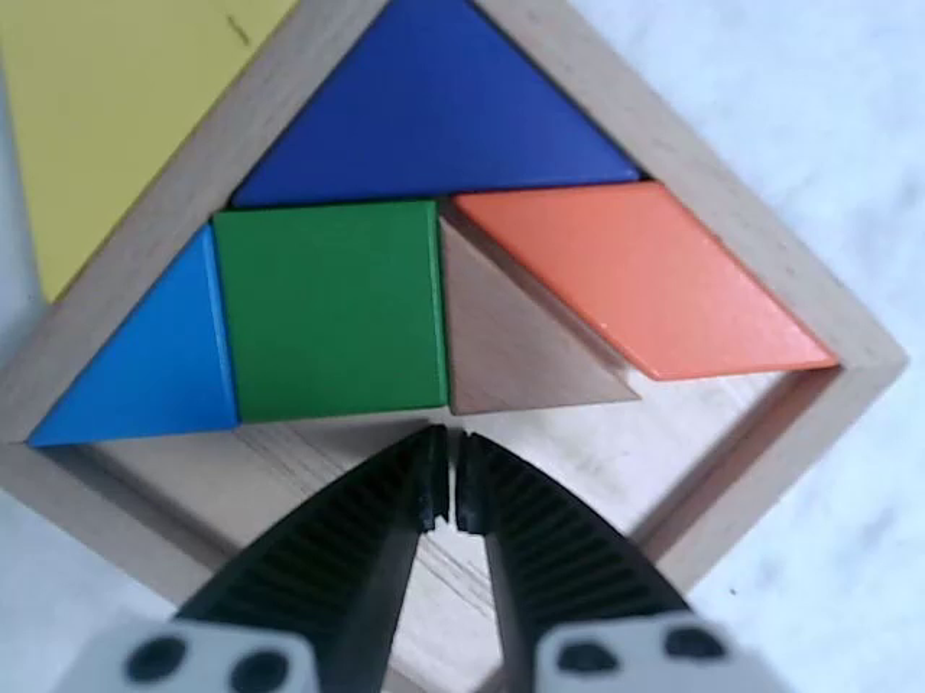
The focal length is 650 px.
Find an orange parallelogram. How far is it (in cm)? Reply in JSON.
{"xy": [651, 276], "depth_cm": 11.4}
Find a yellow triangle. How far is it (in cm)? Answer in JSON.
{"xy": [117, 101], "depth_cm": 10.2}
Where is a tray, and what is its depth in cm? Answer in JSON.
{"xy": [723, 202], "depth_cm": 11.4}
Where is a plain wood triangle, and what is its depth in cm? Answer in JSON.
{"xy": [506, 348], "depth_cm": 11.3}
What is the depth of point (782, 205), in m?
0.12
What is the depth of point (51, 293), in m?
0.10
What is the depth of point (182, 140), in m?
0.10
